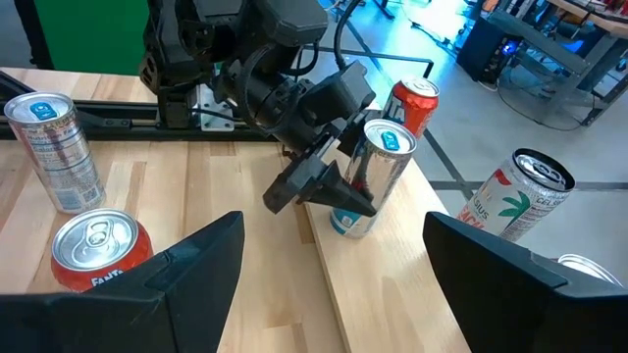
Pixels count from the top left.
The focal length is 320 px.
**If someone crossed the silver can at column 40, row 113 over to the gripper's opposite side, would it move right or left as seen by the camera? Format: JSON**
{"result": "right"}

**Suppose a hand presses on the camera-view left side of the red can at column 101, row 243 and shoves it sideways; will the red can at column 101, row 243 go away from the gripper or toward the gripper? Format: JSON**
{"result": "toward the gripper"}

